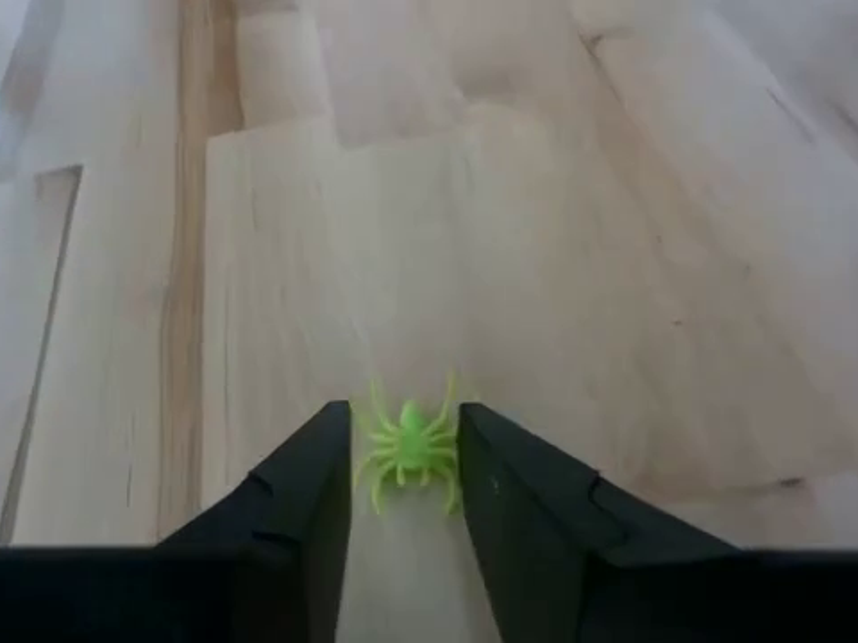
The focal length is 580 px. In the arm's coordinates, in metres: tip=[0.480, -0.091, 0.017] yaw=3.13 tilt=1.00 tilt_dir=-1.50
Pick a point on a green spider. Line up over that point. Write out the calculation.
Green spider: pixel (413, 449)
Spot straight below the gripper: (411, 461)
Gap right in the picture: about 0.000 m
Gap up in the picture: about 0.003 m
Picture right, in the arm's axes = (cos(yaw), sin(yaw)) = (cos(3.13), sin(3.13)) = (-1.000, 0.012)
Picture up, in the arm's axes = (-sin(yaw), cos(yaw)) = (-0.012, -1.000)
Move = gap right * picture right + gap up * picture up = 0.000 * (-1.000, 0.012) + 0.003 * (-0.012, -1.000) = (0.000, -0.003) m
Goal = tip + move = (0.480, -0.091) + (0.000, -0.003) = (0.480, -0.094) m
Length of the move = sqrt(0.000^2 + (-0.003)^2) = 0.003 m
Already lined up (within 0.02 m)? 0.003 < 0.02, so yes
